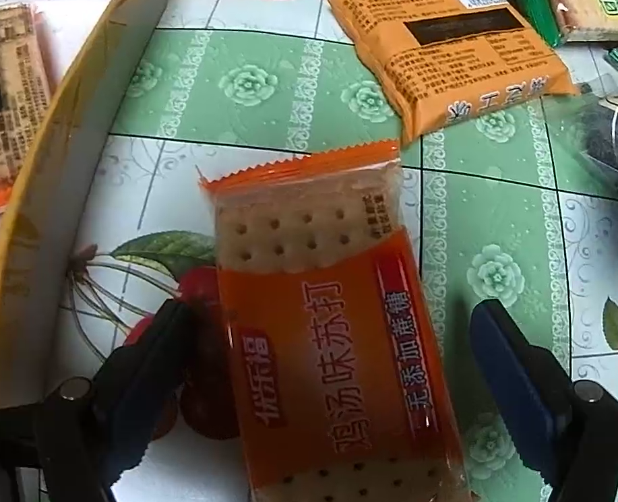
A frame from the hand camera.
[request] Checking: how far is the spot at 204,357 from my camera right now?
[reply] 12.1 cm
[request] Checking: how far is the spot at 260,52 from my camera right now?
[reply] 15.5 cm
[request] Checking: how far is the spot at 440,33 from my camera right now?
[reply] 14.1 cm
[request] Checking: how far is the spot at 599,226 from my camera right now?
[reply] 14.1 cm
[request] Checking: how far is the spot at 118,459 from my camera right now?
[reply] 7.1 cm
[request] Checking: how far is the spot at 76,381 from my camera right now?
[reply] 7.8 cm
[request] Please tell me the depth of the spot at 569,321 as seen from the camera.
[reply] 12.9 cm
